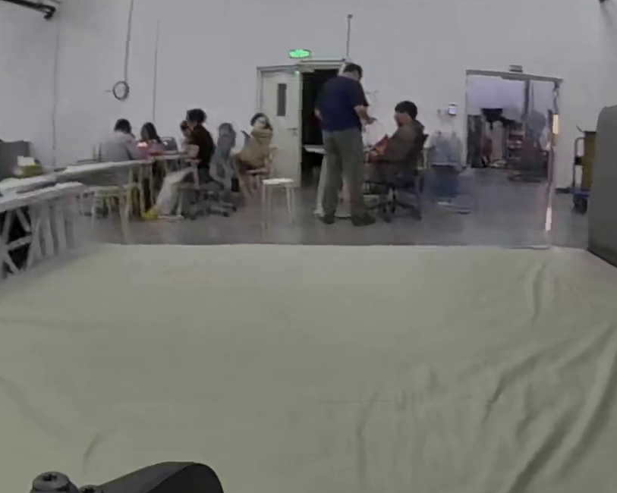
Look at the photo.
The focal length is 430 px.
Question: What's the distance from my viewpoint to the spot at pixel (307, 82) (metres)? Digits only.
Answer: 7.048

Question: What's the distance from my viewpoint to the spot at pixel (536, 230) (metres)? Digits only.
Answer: 3.996

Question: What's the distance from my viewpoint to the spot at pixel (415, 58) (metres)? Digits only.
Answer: 6.532

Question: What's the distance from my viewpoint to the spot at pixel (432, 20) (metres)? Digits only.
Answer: 6.332

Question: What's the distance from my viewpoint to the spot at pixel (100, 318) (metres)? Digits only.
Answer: 0.934

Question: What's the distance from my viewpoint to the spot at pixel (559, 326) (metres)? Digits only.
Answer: 0.721

